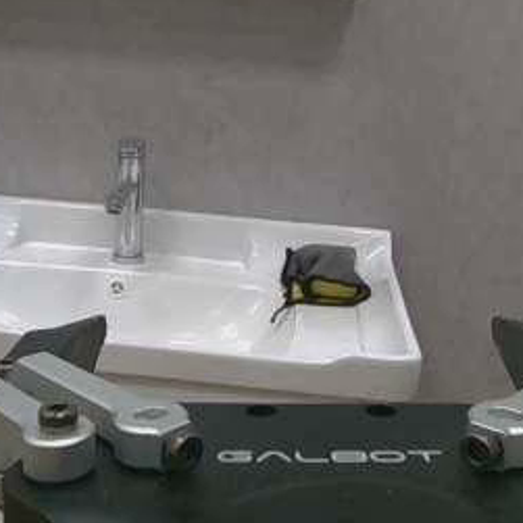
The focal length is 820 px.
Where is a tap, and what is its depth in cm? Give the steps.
Position in the image: (126, 203)
Opposite edges: (123, 263), (126, 140)
Apparent span = sqrt((126 - 123)^2 + (263 - 140)^2) = 123 px
Physical span: about 19.4 cm
Depth = focal length * physical span / apparent span = 820 * 19.4 / 123 = 129.3 cm
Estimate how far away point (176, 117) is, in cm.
130.2
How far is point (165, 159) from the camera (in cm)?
131.3
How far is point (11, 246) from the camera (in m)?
1.282
